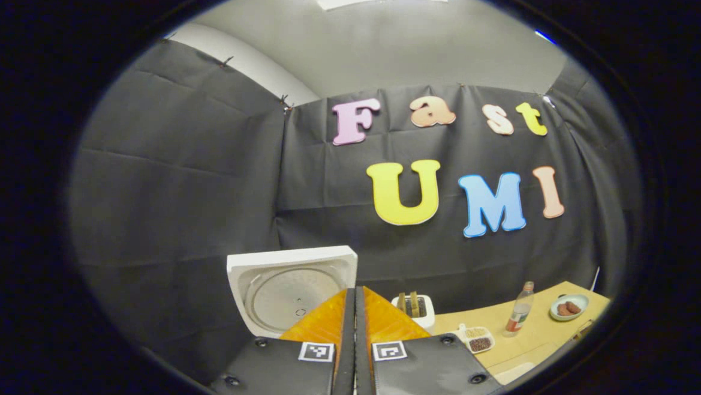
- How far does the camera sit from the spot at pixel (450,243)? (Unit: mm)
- Around 734 millimeters.
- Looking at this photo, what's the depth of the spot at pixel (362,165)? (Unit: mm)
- I'd estimate 944 millimeters.
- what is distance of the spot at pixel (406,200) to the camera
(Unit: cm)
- It's about 83.2 centimeters away.
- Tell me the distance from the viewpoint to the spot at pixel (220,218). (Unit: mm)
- 693 millimeters or so.
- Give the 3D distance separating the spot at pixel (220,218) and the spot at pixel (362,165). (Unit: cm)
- Around 72.8 centimeters.
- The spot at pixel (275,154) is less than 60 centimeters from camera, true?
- no
